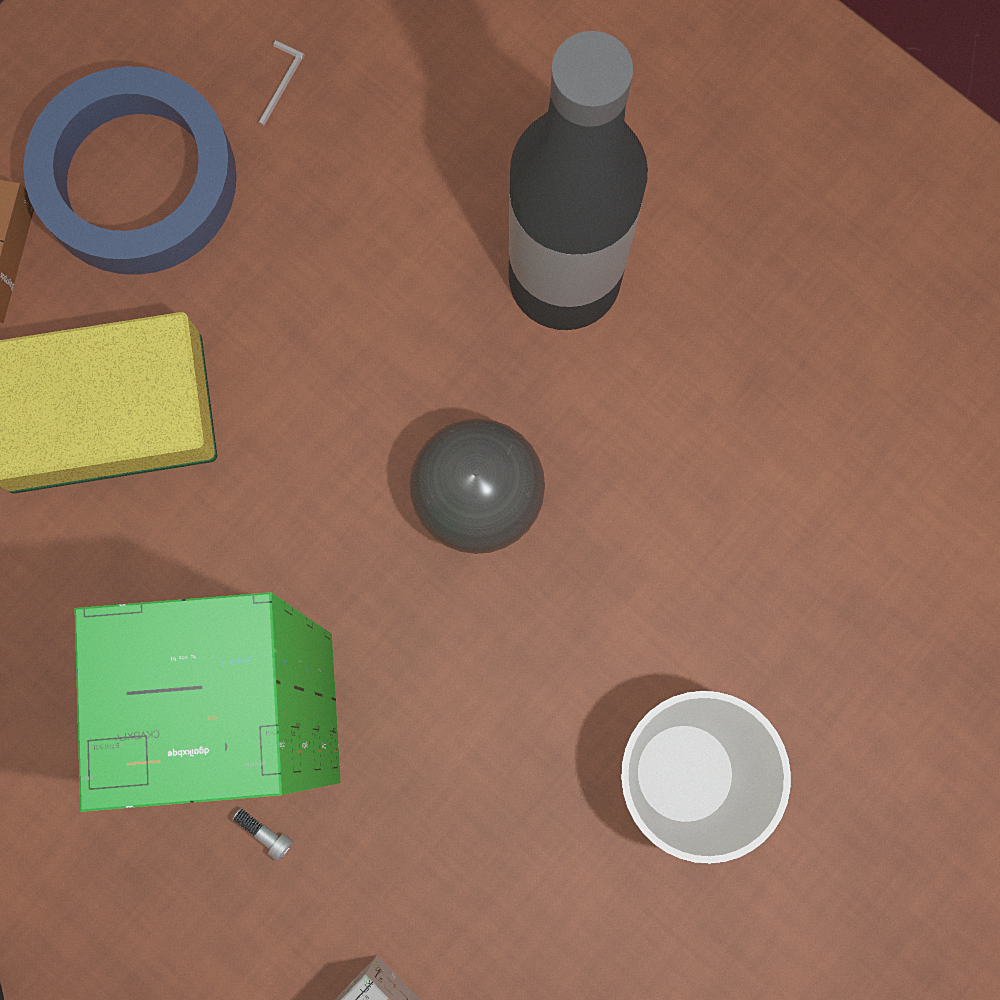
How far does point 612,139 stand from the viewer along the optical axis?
553mm

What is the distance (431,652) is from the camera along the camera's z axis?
712 millimetres

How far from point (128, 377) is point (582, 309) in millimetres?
229

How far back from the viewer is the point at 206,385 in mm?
731

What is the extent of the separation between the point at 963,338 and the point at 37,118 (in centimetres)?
50.0

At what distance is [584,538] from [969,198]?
27.8cm

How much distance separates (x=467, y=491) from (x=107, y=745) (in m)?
0.215

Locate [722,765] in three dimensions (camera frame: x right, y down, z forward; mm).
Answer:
(110, 132, 698)

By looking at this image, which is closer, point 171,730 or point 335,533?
point 171,730

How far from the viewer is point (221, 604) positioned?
0.524 metres

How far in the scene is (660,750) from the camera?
2.295 feet

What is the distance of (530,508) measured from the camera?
0.675 meters

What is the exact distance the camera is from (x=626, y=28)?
0.772 metres

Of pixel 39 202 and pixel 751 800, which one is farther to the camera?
pixel 39 202

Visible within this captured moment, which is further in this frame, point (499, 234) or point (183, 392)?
point (499, 234)

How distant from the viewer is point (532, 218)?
1.992ft

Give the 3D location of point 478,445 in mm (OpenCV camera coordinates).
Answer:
(-10, -26, 666)

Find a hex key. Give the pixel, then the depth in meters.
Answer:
[285, 80], 0.763 meters

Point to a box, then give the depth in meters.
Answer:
(203, 702), 0.518 meters
